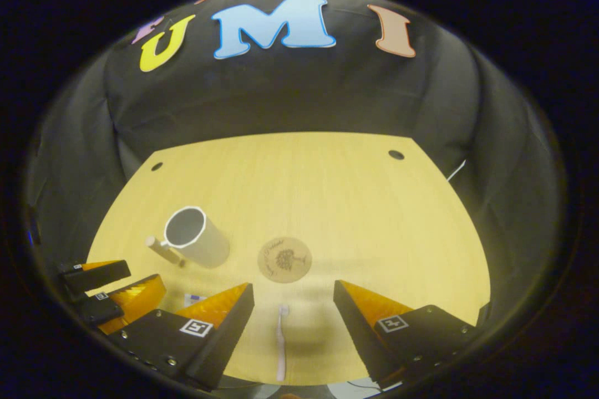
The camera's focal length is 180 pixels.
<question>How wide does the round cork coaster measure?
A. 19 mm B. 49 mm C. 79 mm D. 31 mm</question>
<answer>C</answer>
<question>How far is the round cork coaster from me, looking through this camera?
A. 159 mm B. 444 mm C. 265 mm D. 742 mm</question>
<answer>C</answer>
